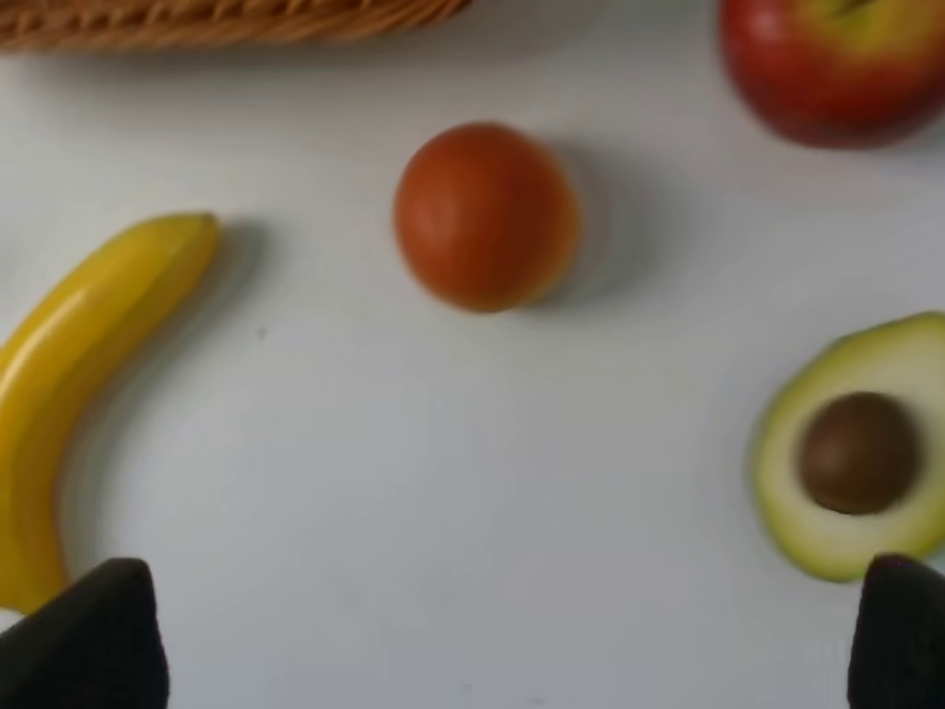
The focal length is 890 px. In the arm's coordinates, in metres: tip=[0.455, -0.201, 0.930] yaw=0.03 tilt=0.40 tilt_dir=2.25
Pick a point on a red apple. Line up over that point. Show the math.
Red apple: pixel (834, 73)
Spot straight below the gripper: (627, 398)
Gap right in the picture ≈ 0.061 m
Gap up in the picture ≈ 0.100 m
Picture right, in the arm's axes = (cos(yaw), sin(yaw)) = (cos(0.03), sin(0.03)) = (1.000, 0.030)
Picture up, in the arm's axes = (-sin(yaw), cos(yaw)) = (-0.030, 1.000)
Move = gap right × picture right + gap up × picture up = 0.061 × (1.000, 0.030) + 0.100 × (-0.030, 1.000) = (0.058, 0.102) m
New position = tip + move = (0.455, -0.201) + (0.058, 0.102) = (0.513, -0.099) m
Length of the move = √(0.058² + 0.102²) = 0.117 m
Lined up before moving (within 0.02 m)? 0.117 ≥ 0.02, so no
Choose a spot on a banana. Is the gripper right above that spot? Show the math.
Banana: pixel (123, 291)
Spot straight below the gripper: (627, 398)
Gap right in the picture ≈ -0.185 m
Gap up in the picture ≈ 0.041 m
Picture right, in the arm's axes = (cos(yaw), sin(yaw)) = (cos(0.03), sin(0.03)) = (1.000, 0.030)
Picture up, in the arm's axes = (-sin(yaw), cos(yaw)) = (-0.030, 1.000)
Move = gap right × picture right + gap up × picture up = -0.185 × (1.000, 0.030) + 0.041 × (-0.030, 1.000) = (-0.186, 0.035) m
New position = tip + move = (0.455, -0.201) + (-0.186, 0.035) = (0.269, -0.166) m
Length of the move = √((-0.186)² + 0.035²) = 0.189 m
Lined up (within 0.02 m)? 0.189 ≥ 0.02, so no
